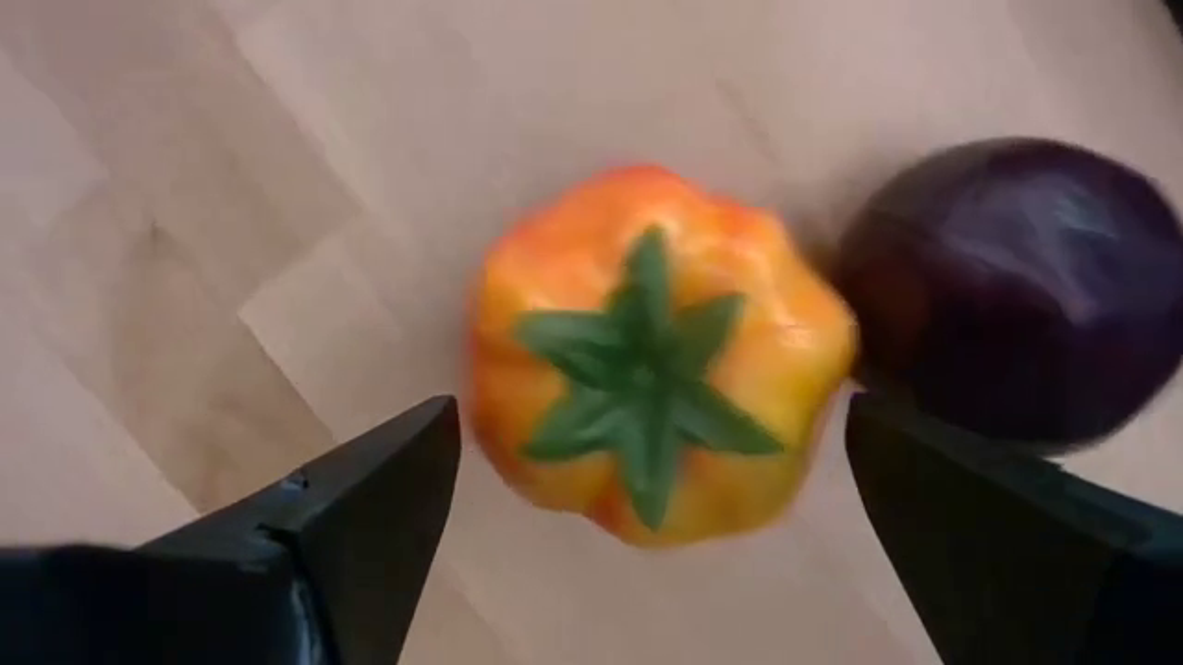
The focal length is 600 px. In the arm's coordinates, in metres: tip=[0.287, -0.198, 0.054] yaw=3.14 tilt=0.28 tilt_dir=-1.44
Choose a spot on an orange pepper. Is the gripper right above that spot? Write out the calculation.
Orange pepper: pixel (646, 351)
Going straight down, the gripper lands at: (647, 434)
Offset right in the image ≈ 0.000 m
Offset up in the image ≈ 0.016 m
Image right, in the arm's axes = (cos(yaw), sin(yaw)) = (cos(3.14), sin(3.14)) = (-1.000, 0.002)
Image up, in the arm's axes = (-sin(yaw), cos(yaw)) = (-0.002, -1.000)
Move = offset right · image right + offset up · image up = 0.000 · (-1.000, 0.002) + 0.016 · (-0.002, -1.000) = (0.000, -0.016) m
New position = tip + move = (0.287, -0.198) + (0.000, -0.016) = (0.287, -0.214) m
Length of the move = √(0.000² + (-0.016)²) = 0.016 m
Lined up (within 0.02 m)? 0.016 < 0.02, so yes
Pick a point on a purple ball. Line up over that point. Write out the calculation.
Purple ball: pixel (1026, 287)
Going straight down, the gripper lands at: (647, 434)
Offset right in the image ≈ 0.069 m
Offset up in the image ≈ 0.027 m
Image right, in the arm's axes = (cos(yaw), sin(yaw)) = (cos(3.14), sin(3.14)) = (-1.000, 0.002)
Image up, in the arm's axes = (-sin(yaw), cos(yaw)) = (-0.002, -1.000)
Move = offset right · image right + offset up · image up = 0.069 · (-1.000, 0.002) + 0.027 · (-0.002, -1.000) = (-0.069, -0.027) m
New position = tip + move = (0.287, -0.198) + (-0.069, -0.027) = (0.218, -0.225) m
Length of the move = √((-0.069)² + (-0.027)²) = 0.074 m
Lined up already (within 0.02 m)? 0.074 ≥ 0.02, so no
